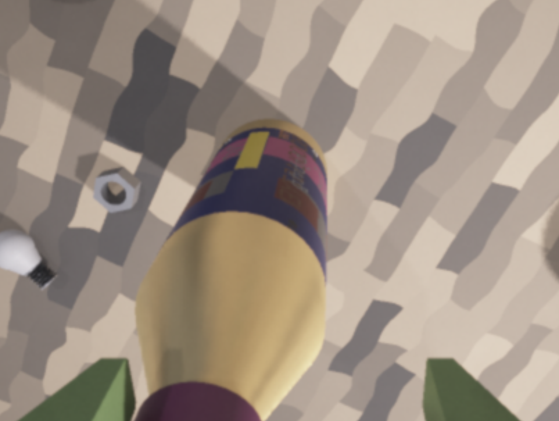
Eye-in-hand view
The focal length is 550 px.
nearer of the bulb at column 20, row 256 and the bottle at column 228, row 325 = The bottle.
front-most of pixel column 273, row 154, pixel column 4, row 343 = Pixel column 273, row 154.
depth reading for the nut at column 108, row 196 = 284mm.
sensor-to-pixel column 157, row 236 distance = 298mm.
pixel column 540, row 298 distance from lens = 294mm.
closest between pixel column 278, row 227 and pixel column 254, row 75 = Pixel column 278, row 227.
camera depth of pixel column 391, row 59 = 248mm.
